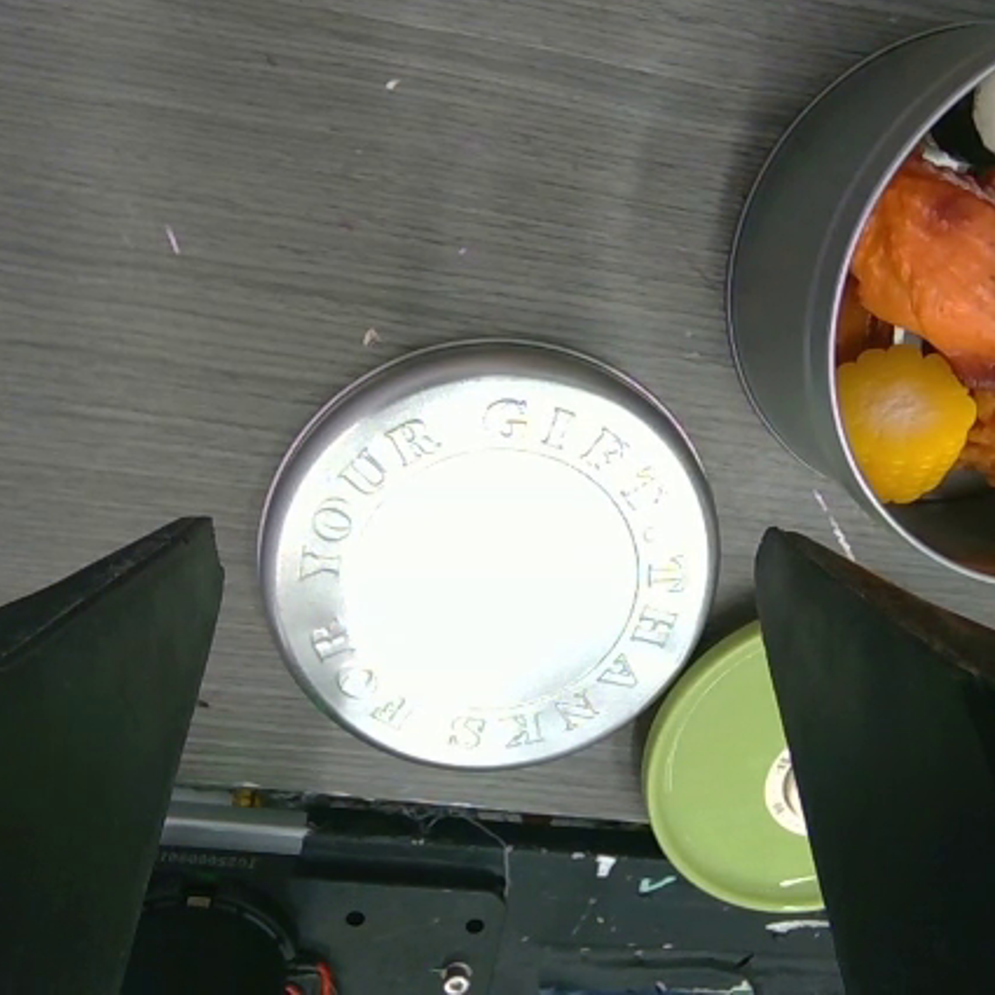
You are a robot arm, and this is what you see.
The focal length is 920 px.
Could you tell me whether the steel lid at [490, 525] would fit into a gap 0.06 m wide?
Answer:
nope
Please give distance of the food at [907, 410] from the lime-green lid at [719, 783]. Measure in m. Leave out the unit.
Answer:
0.138
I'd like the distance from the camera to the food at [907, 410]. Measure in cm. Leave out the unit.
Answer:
22.8
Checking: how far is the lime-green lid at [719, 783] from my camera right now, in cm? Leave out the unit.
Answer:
29.3
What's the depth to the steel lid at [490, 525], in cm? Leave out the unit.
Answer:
25.5
